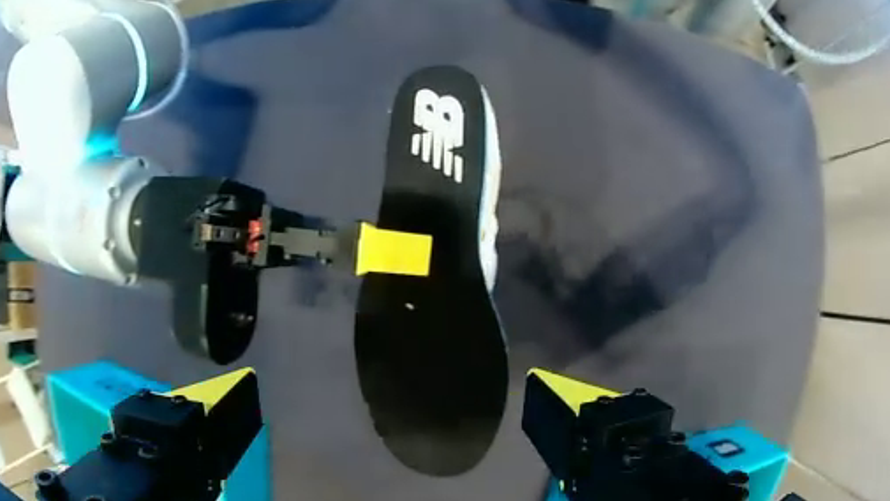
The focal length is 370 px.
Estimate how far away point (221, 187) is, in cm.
19.1
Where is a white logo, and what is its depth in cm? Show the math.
Location: (437, 115)
Edge pixels: (415, 135), (462, 135)
Apparent span = 462 - 415 = 47 px
Actual span ~ 2.8 cm
Distance from the camera = focal length * actual span / apparent span = 370 * 2.8 / 47 = 22.0 cm
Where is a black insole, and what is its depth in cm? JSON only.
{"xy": [429, 348], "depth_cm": 20.0}
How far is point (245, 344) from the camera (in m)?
0.23
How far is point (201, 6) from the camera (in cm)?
143.2
